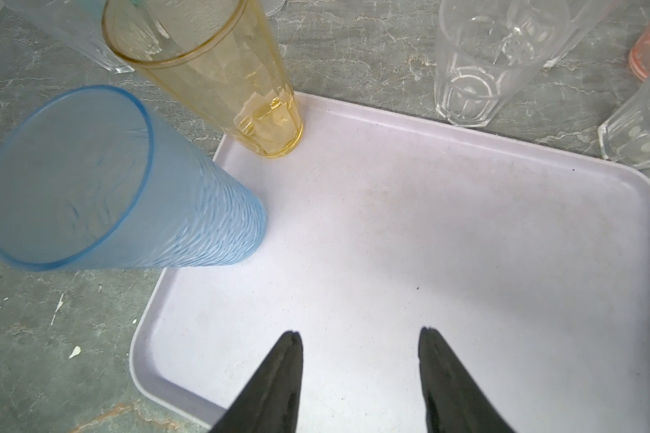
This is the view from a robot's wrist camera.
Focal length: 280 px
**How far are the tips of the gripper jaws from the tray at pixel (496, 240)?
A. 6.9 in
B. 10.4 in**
A. 6.9 in

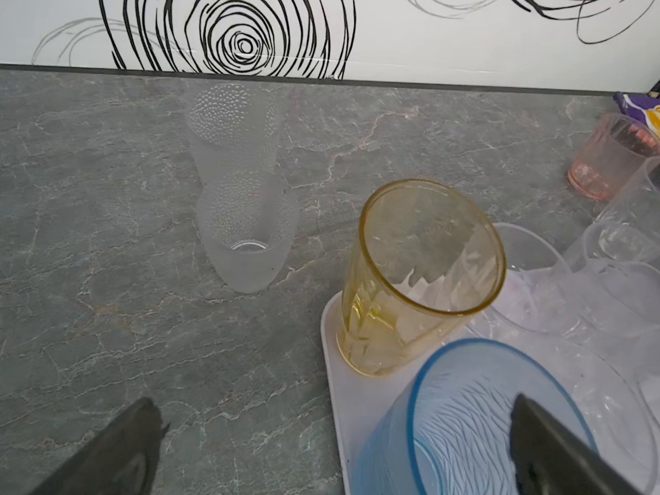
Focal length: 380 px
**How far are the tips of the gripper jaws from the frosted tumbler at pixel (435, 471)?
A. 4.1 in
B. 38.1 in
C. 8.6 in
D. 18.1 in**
C. 8.6 in

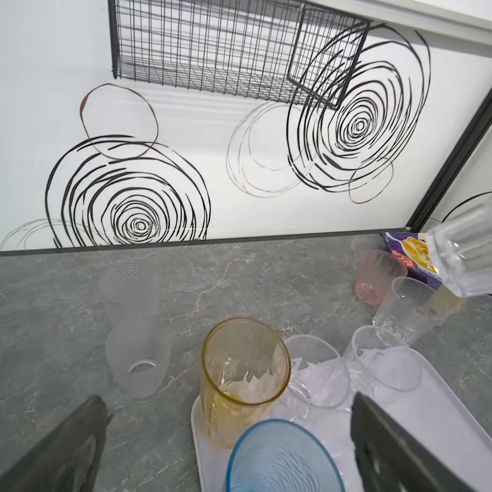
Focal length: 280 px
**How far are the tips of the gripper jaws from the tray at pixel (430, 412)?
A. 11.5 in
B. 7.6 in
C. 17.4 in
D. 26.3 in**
C. 17.4 in

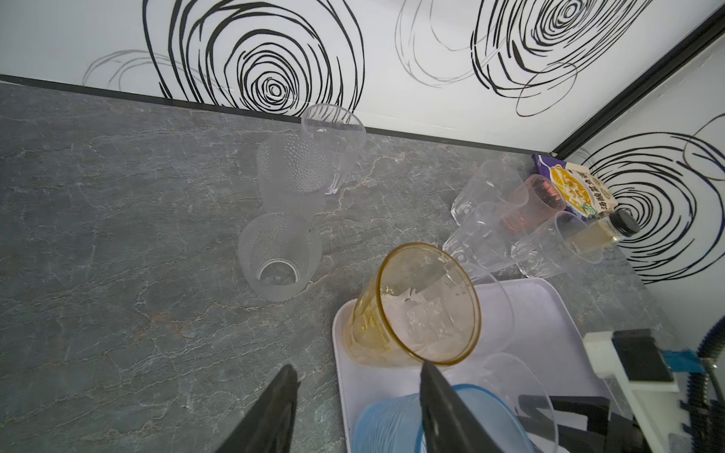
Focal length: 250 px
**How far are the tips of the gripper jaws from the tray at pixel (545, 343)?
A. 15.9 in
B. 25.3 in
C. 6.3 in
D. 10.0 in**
A. 15.9 in

